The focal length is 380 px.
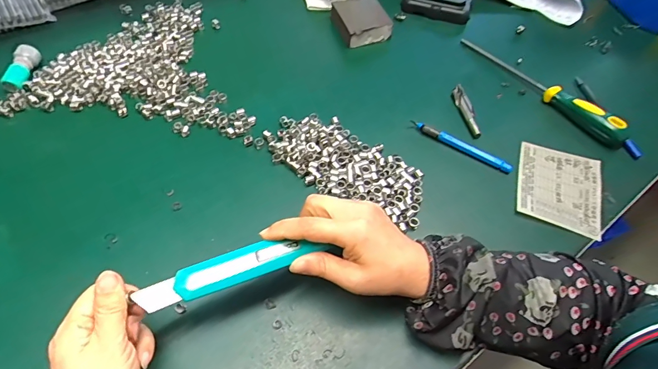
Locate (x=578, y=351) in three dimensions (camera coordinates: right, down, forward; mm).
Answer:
(197, 132, 303)

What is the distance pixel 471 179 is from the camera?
1.465ft

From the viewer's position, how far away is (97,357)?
0.783 ft

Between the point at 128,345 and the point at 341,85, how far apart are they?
401 millimetres

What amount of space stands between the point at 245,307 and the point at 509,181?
31.5 centimetres

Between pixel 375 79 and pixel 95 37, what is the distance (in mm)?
389

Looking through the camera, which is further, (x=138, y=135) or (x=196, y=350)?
(x=138, y=135)

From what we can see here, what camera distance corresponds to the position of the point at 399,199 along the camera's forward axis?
1.326 feet

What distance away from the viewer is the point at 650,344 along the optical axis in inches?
10.41

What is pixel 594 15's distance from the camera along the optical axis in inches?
24.44

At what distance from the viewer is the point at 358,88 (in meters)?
0.527

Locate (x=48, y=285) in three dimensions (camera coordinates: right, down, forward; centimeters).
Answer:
(-25.7, 9.3, 35.1)

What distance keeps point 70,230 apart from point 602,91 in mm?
878

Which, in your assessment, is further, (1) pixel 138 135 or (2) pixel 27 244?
(1) pixel 138 135

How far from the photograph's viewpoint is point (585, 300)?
30.0 cm

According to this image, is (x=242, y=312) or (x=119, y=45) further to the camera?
(x=119, y=45)

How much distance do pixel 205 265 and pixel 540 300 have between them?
260 mm

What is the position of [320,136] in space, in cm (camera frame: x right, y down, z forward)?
(-1.0, -5.4, 43.7)

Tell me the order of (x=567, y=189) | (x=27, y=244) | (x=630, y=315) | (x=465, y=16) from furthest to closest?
1. (x=465, y=16)
2. (x=567, y=189)
3. (x=27, y=244)
4. (x=630, y=315)

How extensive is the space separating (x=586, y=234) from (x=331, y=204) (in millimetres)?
289

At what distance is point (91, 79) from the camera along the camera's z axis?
478mm

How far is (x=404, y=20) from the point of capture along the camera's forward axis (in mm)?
604

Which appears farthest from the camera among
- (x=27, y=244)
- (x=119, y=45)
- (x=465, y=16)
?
(x=465, y=16)
